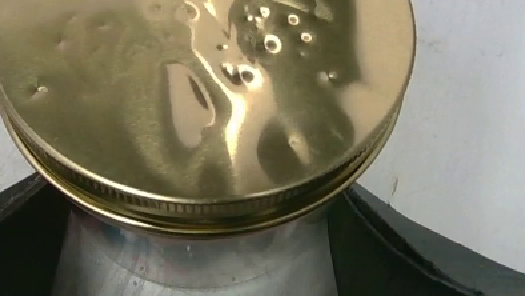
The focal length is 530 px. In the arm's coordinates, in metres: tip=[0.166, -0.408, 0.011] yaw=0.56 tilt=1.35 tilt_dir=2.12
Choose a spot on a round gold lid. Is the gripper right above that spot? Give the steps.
Round gold lid: pixel (199, 39)
Spot straight below the gripper: (195, 186)
Gap right in the image: about 0.001 m
Gap up in the image: about 0.005 m
Image right, in the arm's axes = (cos(yaw), sin(yaw)) = (cos(0.56), sin(0.56)) = (0.847, 0.531)
Image up, in the arm's axes = (-sin(yaw), cos(yaw)) = (-0.531, 0.847)
Move = gap right * image right + gap up * image up = 0.001 * (0.847, 0.531) + 0.005 * (-0.531, 0.847) = (-0.002, 0.005) m
New position = tip + move = (0.166, -0.408) + (-0.002, 0.005) = (0.164, -0.403) m
Distance to move = sqrt((-0.002)^2 + 0.005^2) = 0.005 m
Lined up (within 0.02 m)? 0.005 < 0.02, so yes
